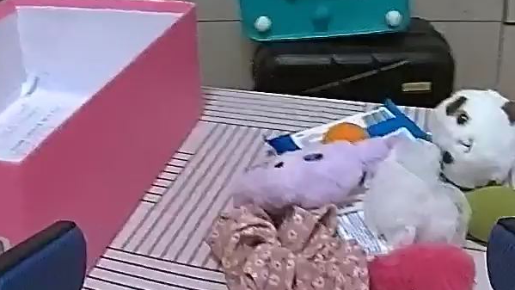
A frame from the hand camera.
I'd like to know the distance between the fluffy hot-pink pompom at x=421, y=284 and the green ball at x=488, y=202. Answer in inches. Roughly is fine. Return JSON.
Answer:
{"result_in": 4}
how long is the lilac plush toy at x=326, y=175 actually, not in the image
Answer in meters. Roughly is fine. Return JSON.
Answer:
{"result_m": 0.09}
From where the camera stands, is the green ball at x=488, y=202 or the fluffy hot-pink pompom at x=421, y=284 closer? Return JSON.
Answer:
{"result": "fluffy hot-pink pompom"}
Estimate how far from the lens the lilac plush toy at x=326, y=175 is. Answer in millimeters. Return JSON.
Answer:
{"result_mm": 394}
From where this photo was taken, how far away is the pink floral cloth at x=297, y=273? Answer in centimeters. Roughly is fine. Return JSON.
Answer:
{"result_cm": 35}
